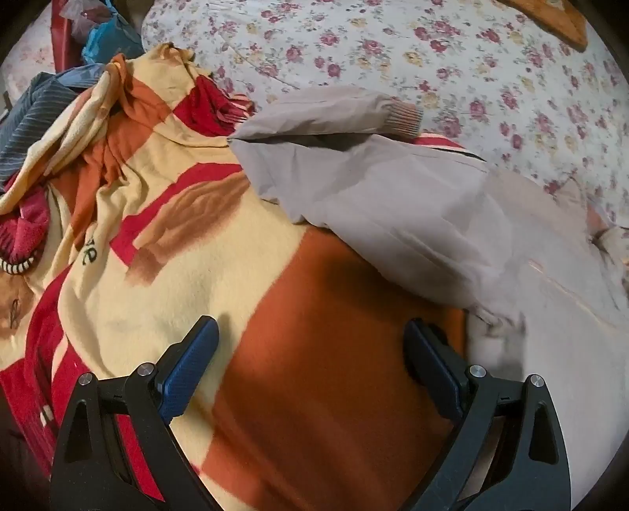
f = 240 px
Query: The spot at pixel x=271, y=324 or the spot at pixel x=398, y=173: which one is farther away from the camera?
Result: Of the two, the spot at pixel x=271, y=324 and the spot at pixel x=398, y=173, the farther is the spot at pixel x=398, y=173.
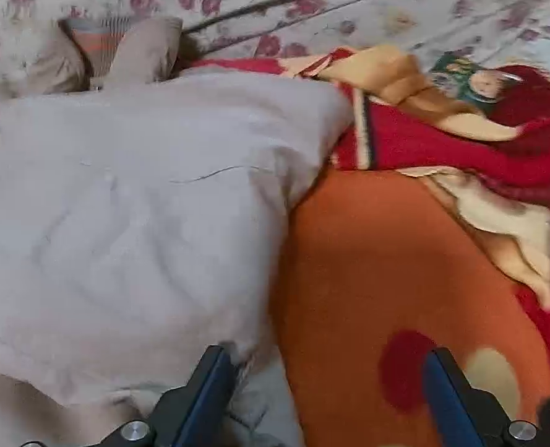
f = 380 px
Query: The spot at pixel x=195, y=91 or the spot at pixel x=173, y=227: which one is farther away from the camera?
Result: Of the two, the spot at pixel x=195, y=91 and the spot at pixel x=173, y=227, the farther is the spot at pixel x=195, y=91.
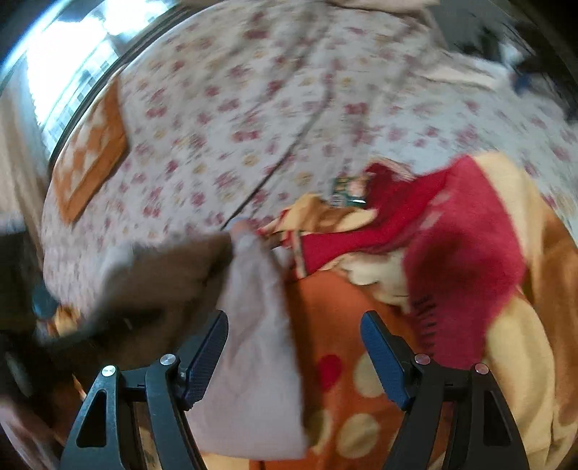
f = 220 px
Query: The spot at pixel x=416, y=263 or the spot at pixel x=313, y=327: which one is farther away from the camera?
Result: Of the two, the spot at pixel x=416, y=263 and the spot at pixel x=313, y=327, the farther is the spot at pixel x=313, y=327.
